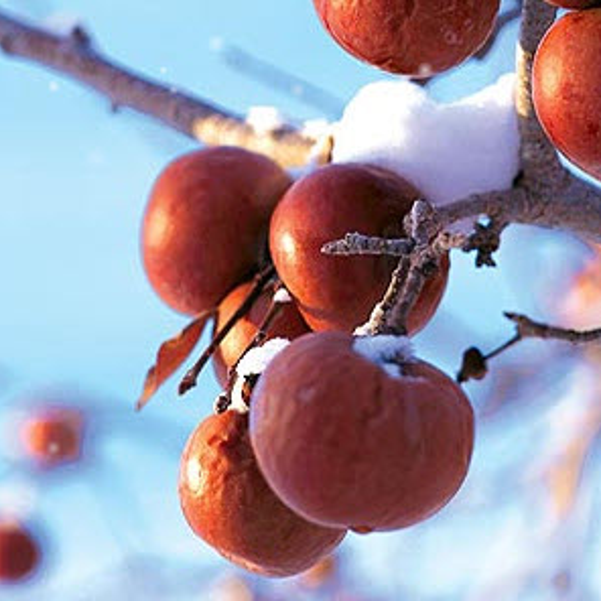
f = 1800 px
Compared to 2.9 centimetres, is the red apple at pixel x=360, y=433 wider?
yes
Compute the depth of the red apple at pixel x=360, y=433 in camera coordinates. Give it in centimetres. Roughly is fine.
45 centimetres
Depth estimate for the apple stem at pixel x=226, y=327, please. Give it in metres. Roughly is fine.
0.56 metres
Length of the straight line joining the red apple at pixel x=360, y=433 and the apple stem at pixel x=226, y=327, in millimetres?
122 millimetres
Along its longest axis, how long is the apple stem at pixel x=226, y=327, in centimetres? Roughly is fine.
5 centimetres
